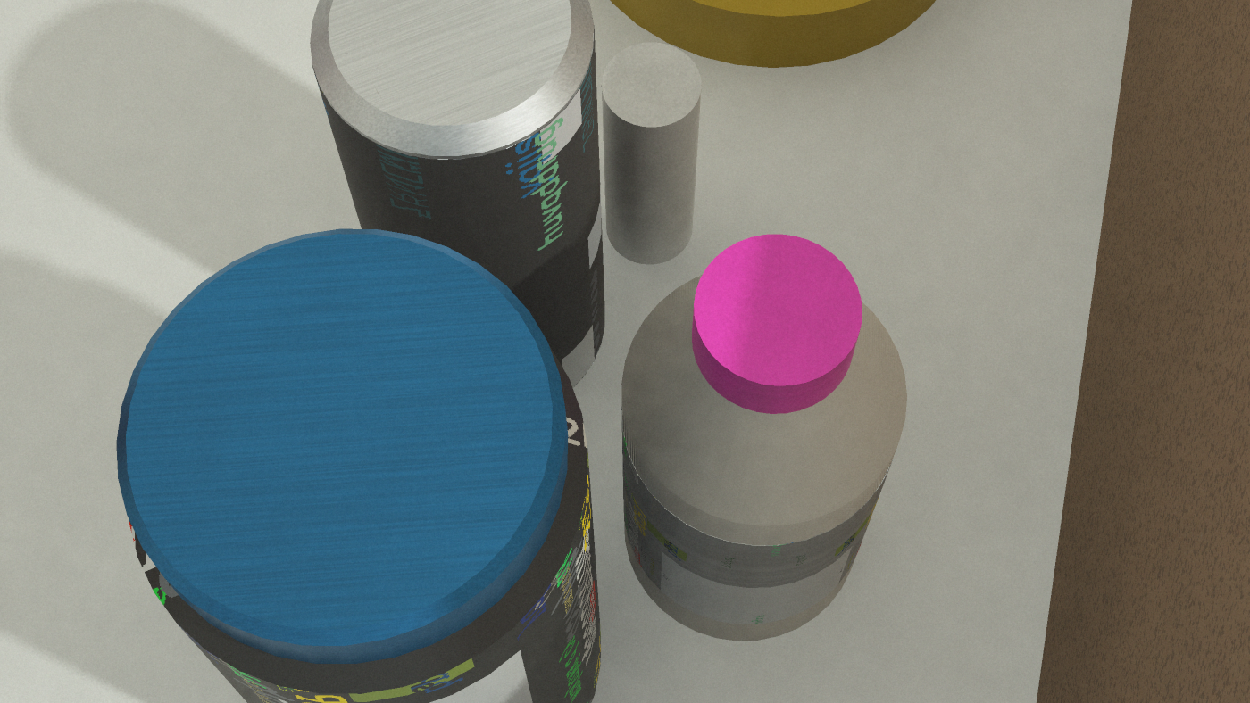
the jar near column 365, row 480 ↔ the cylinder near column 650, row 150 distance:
151 millimetres
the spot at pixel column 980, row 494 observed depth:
429 millimetres
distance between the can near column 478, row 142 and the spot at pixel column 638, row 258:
139 millimetres
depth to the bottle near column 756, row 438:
325 millimetres
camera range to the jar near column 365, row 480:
274 millimetres
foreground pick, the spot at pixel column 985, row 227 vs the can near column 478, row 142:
The can near column 478, row 142
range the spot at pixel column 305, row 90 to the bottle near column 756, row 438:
207 millimetres
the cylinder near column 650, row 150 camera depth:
402 millimetres
